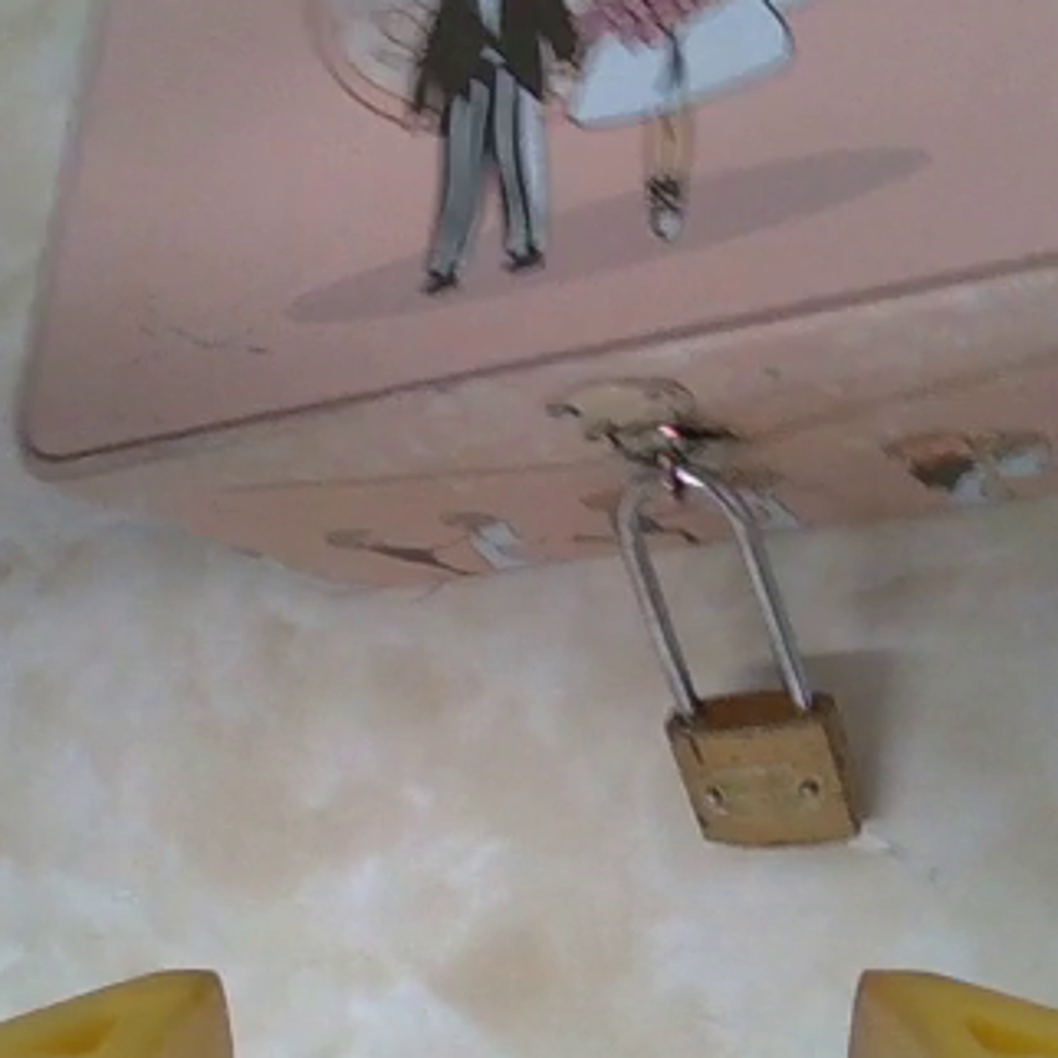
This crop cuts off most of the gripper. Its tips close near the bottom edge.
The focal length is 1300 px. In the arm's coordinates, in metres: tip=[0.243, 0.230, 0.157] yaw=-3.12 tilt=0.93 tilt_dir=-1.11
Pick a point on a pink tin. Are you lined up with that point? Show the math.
Pink tin: at (961, 113)
Going straight down, the gripper lands at: (978, 1037)
Offset right in the image ≈ 0.030 m
Offset up in the image ≈ 0.113 m
Image right, in the arm's axes = (cos(yaw), sin(yaw)) = (cos(-3.12), sin(-3.12)) = (-1.000, -0.022)
Image up, in the arm's axes = (-sin(yaw), cos(yaw)) = (0.022, -1.000)
Move = offset right · image right + offset up · image up = 0.030 · (-1.000, -0.022) + 0.113 · (0.022, -1.000) = (-0.028, -0.114) m
Target = tip + move = (0.243, 0.230) + (-0.028, -0.114) = (0.215, 0.116) m
Length of the move = √((-0.028)² + (-0.114)²) = 0.117 m
Lined up (within 0.02 m)? 0.117 ≥ 0.02, so no
